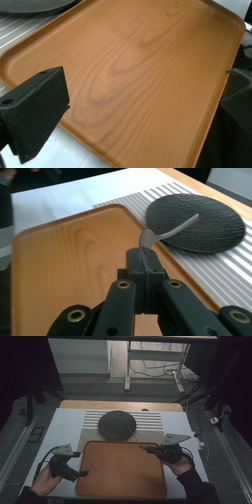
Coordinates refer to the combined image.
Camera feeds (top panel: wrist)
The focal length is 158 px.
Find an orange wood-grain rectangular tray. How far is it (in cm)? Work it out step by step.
Position in the image: (133, 72)
Edge pixels: (30, 36), (216, 105)
Size in the image = sqrt((216 - 30)^2 + (105 - 36)^2) = 198 px
Real size: about 27.8 cm
Depth = focal length * real size / size in the image = 158 * 27.8 / 198 = 22.2 cm
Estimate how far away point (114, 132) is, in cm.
18.6
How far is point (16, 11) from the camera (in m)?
0.226
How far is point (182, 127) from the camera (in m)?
0.206
